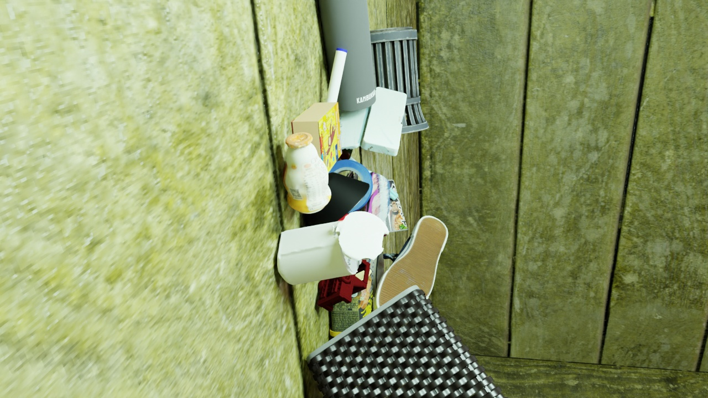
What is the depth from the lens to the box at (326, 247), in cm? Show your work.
Opposite edges: (277, 263), (388, 232)
Actual size parallel to the image plane ≈ 15.4 cm
Apparent size = √((388 − 277)² + (263 − 232)²) = 115 px
Focal length ≈ 510 px
Distance from the camera = focal length × actual size / apparent size = 510 × 15.4 / 115 = 68.3 cm
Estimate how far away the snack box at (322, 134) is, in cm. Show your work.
Opposite edges: (327, 102), (327, 170)
Actual size parallel to the image plane ≈ 10.7 cm
Apparent size = 170 − 102 = 68 px
Distance from the camera = focal length × actual size / apparent size = 510 × 10.7 / 68 = 80.2 cm
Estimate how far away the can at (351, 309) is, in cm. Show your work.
Opposite edges: (371, 270), (330, 337)
Actual size parallel to the image plane ≈ 15.6 cm
Apparent size = √((371 − 330)² + (337 − 270)²) = 79 px
Distance from the camera = focal length × actual size / apparent size = 510 × 15.6 / 79 = 100.7 cm
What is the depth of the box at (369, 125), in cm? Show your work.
Opposite edges: (378, 87), (378, 153)
Actual size parallel to the image plane ≈ 12.5 cm
Apparent size = 153 − 87 = 66 px
Distance from the camera = focal length × actual size / apparent size = 510 × 12.5 / 66 = 96.6 cm
